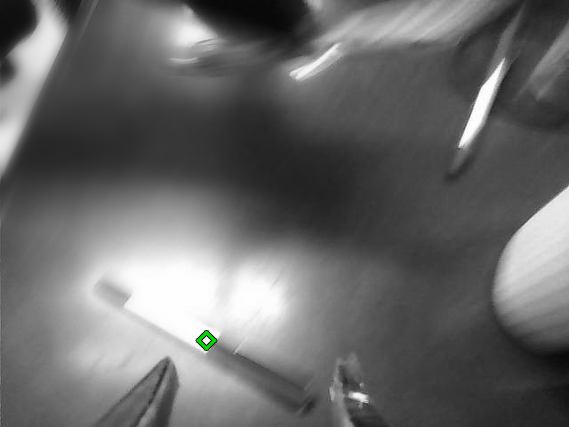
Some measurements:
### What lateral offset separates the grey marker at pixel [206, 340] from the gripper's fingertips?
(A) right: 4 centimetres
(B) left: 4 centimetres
B

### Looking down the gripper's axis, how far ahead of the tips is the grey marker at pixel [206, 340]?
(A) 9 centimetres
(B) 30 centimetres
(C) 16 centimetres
A

